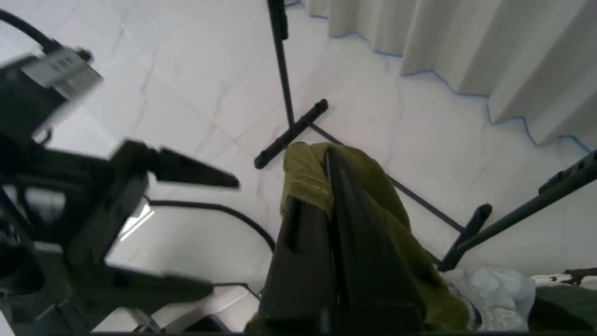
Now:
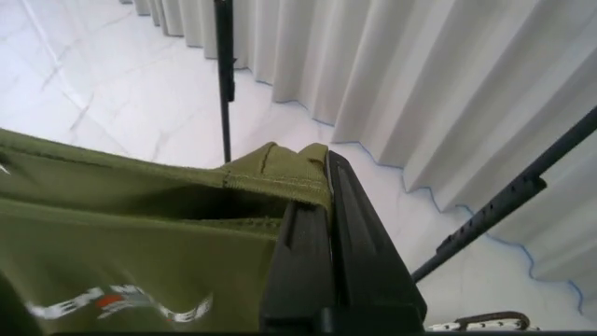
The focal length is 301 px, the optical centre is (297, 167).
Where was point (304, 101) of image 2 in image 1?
[364, 32]
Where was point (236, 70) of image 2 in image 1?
[287, 6]
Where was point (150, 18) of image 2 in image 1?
out of view
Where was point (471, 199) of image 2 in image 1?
[582, 127]
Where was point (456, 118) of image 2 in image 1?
[570, 22]
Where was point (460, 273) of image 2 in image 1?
[561, 215]
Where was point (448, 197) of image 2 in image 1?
[549, 127]
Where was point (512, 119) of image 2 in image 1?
out of view
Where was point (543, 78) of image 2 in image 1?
out of view
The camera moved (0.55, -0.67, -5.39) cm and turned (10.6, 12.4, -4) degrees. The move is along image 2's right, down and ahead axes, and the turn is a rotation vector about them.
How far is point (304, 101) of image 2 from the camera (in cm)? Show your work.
In image 1: (364, 32)
Lens distortion: small
Without the rotation = (364, 32) rotated by (-10.6, -12.4, 4) degrees = (302, 99)
Parallax in x = 302 - 304 = -2 px, too small to triangulate
Depth by eye ≈ 158.2 cm
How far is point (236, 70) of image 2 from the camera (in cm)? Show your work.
In image 1: (287, 6)
Lens distortion: small
Without the rotation = (287, 6) rotated by (-10.6, -12.4, 4) degrees = (233, 66)
Parallax in y = 66 - 70 = -4 px, too small to triangulate
Depth by eye ≈ 178.6 cm
